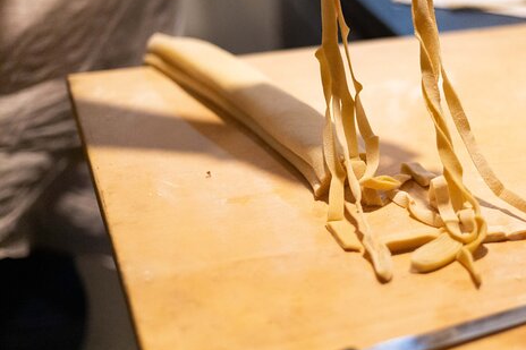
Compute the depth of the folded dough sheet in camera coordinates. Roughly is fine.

0.90 m

